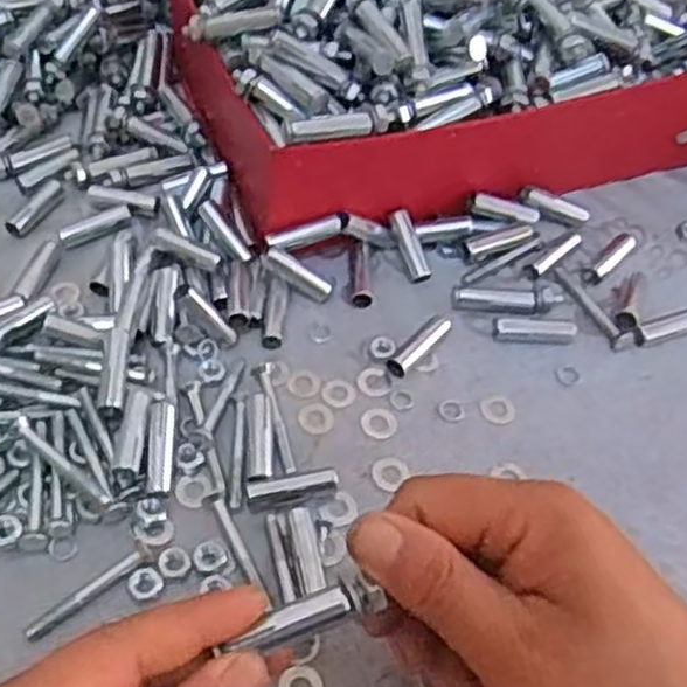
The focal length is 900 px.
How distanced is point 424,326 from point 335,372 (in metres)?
0.052

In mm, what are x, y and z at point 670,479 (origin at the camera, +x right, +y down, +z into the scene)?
(147, 61, 425)

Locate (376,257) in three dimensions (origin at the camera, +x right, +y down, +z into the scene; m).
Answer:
(0.018, -0.047, 0.487)

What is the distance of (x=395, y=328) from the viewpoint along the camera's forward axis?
1.506 feet

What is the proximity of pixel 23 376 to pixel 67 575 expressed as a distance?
95 millimetres

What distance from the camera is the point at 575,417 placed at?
1.438 feet

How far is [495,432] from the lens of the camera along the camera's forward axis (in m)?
0.427

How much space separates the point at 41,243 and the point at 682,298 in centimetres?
34.3

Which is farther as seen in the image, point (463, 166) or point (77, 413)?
point (463, 166)

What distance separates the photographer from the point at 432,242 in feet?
1.639

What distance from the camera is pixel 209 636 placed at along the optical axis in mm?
271

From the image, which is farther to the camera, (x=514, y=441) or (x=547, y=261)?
(x=547, y=261)

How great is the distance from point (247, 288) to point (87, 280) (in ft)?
0.285

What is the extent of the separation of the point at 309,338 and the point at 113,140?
6.96 inches

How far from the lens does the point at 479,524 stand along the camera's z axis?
0.291 metres

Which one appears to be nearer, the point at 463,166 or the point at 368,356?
the point at 368,356

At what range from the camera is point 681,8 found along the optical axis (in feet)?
1.739

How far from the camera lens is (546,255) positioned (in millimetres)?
491

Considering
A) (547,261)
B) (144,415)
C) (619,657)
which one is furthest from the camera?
(547,261)

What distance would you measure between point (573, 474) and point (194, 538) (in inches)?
6.78

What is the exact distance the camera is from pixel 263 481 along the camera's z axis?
392 mm

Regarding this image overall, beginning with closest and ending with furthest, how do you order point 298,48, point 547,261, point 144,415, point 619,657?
point 619,657
point 144,415
point 298,48
point 547,261

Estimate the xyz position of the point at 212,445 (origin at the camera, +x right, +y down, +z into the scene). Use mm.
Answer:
(-58, 45, 400)
